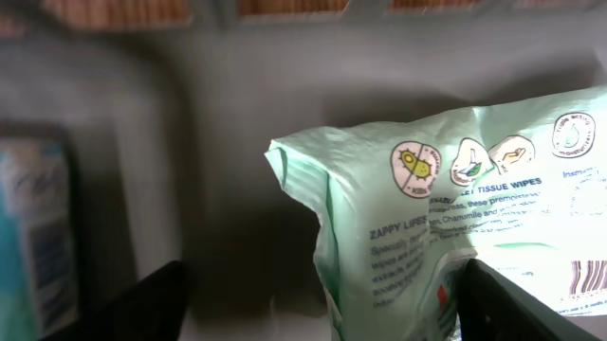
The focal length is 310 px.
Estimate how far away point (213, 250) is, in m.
0.097
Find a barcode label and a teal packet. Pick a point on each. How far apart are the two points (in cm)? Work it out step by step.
Barcode label: pixel (589, 282), depth ~ 9.6 cm
Teal packet: pixel (441, 189), depth ~ 8.4 cm
Gap in the image plane ~ 6.0 cm
Depth gap = 9.6 - 8.4 = 1.2 cm
Distance = sqrt(gap in the image plane**2 + depth gap**2) = sqrt(6.0**2 + 1.2**2) = 6.1 cm
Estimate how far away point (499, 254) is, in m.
0.090
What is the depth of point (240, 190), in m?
0.096
